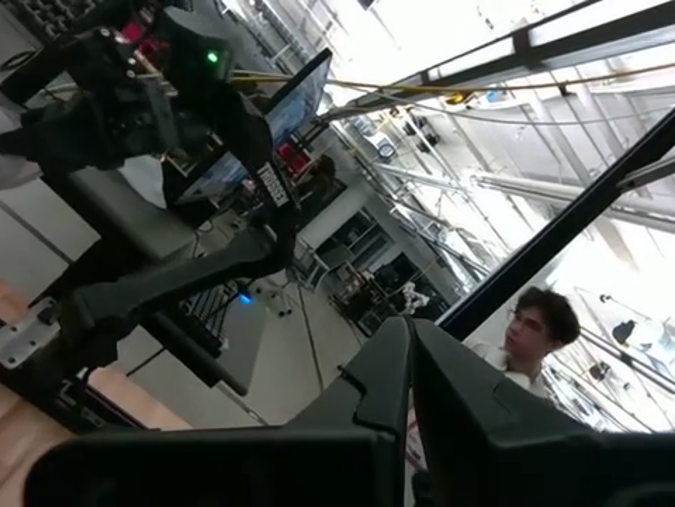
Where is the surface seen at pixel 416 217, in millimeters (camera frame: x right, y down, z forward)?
(921, -413, 5216)

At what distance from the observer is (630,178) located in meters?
0.646

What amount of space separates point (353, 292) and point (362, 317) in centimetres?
31.4

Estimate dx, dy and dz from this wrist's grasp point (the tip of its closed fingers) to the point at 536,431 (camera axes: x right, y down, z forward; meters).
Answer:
(0.008, 0.002, -0.053)

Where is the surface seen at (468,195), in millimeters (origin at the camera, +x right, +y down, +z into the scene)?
(1469, -650, 4999)

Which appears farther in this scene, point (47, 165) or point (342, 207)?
point (342, 207)

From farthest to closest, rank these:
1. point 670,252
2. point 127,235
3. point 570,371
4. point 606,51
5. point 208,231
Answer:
point 570,371 → point 670,252 → point 606,51 → point 208,231 → point 127,235

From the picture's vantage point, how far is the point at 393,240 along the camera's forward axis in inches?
204.66

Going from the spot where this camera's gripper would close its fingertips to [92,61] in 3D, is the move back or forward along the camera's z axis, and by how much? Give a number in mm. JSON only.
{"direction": "forward", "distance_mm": 281}

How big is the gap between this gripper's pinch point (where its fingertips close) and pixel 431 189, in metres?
5.215

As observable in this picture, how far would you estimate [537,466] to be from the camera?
0.043 meters

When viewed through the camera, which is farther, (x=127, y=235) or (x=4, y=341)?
(x=127, y=235)

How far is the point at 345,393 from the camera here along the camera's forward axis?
0.224ft

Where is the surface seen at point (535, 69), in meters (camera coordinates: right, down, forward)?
(0.860, -0.799, 1.926)

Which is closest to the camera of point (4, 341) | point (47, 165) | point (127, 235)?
point (47, 165)

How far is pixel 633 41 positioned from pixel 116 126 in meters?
1.635

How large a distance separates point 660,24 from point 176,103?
1485mm

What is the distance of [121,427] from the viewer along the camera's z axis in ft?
2.218

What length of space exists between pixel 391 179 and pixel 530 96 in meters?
1.954

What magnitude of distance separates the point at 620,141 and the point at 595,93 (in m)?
0.368

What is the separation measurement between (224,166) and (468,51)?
190.3 cm

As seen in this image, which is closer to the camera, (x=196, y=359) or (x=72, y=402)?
(x=72, y=402)

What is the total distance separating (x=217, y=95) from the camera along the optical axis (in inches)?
18.05

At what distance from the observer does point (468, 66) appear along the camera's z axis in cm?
237.1

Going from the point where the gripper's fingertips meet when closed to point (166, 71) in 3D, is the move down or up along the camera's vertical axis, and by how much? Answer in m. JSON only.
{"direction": "up", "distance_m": 0.186}

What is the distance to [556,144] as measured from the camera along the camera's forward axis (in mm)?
3546

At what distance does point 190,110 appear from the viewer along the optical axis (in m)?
0.456
